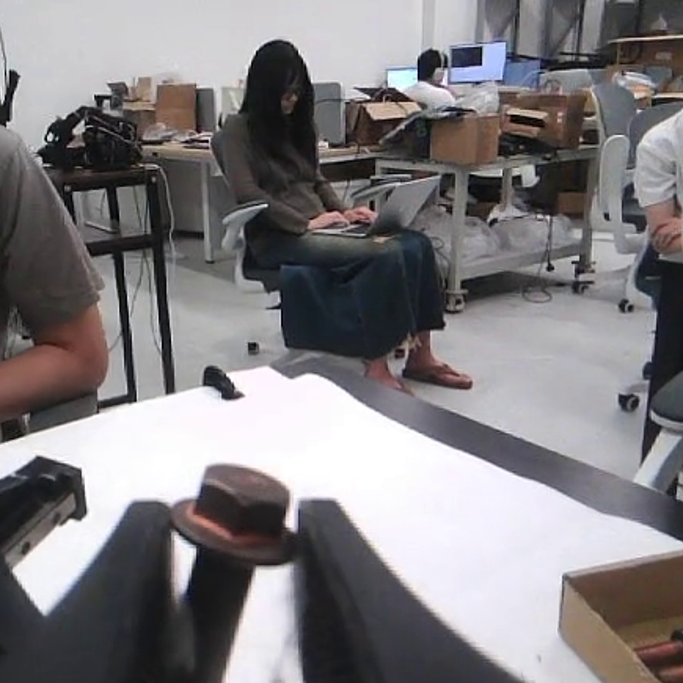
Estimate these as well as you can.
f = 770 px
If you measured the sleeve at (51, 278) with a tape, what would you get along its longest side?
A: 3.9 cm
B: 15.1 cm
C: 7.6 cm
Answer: B
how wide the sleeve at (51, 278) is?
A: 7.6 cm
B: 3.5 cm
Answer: A
